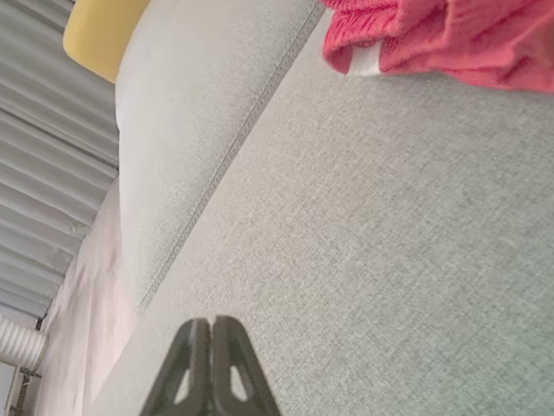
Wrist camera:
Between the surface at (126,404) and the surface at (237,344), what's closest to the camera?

The surface at (237,344)

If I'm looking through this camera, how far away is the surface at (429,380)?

Approximately 17.1 cm

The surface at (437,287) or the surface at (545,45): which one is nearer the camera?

The surface at (545,45)

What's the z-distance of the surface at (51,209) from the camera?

Approximately 384.7 cm

